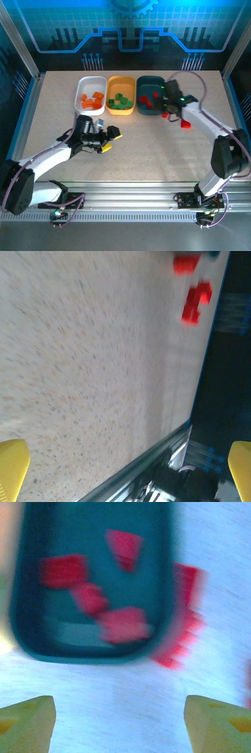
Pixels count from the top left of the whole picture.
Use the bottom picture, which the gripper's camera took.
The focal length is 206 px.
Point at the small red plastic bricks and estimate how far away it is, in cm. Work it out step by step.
Pixel: (64, 570)
Endpoints: (40, 575), (87, 569)
Span in the image = √((87 − 40)² + (575 − 569)²) = 47 px
Real span ≈ 5.7 cm
Depth = focal length × real span / span in the image = 206 × 5.7 / 47 = 25.0 cm
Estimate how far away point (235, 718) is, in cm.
7.0
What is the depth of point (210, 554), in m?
0.24
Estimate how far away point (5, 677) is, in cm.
25.5
